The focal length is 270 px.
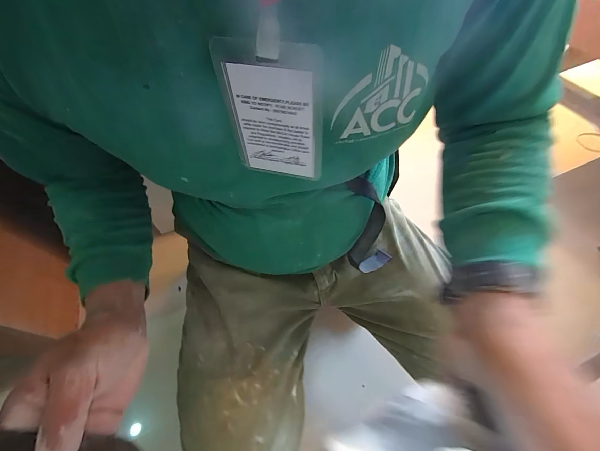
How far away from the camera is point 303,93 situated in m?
0.169

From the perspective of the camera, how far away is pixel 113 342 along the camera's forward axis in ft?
0.720

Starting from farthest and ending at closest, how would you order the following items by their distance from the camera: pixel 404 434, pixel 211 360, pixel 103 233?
pixel 211 360
pixel 103 233
pixel 404 434

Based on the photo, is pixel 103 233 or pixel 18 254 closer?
pixel 103 233

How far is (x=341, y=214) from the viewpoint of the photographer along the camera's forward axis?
0.326 metres

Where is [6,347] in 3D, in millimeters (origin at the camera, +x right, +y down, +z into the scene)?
(-757, 314, 701)

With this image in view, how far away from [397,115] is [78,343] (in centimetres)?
31.6

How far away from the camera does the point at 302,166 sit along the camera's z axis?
217mm

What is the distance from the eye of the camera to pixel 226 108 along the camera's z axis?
191mm

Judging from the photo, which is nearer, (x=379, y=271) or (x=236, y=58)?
(x=236, y=58)

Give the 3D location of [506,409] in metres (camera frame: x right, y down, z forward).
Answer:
(0.114, 0.102, 0.150)

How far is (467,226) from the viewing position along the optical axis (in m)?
0.242

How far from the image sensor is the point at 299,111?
0.586 ft

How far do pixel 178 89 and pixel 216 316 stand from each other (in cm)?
29.7

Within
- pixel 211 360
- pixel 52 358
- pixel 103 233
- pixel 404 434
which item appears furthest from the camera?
pixel 211 360

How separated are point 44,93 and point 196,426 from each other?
1.273 ft

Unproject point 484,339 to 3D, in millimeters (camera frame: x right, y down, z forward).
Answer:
(121, 74, 177)

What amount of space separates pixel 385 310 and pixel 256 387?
221 mm

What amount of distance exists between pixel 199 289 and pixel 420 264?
0.340 m

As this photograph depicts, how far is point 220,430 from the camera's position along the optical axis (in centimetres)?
33.6

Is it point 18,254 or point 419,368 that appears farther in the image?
point 18,254

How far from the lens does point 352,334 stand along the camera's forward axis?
694mm

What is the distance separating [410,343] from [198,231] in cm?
35.4
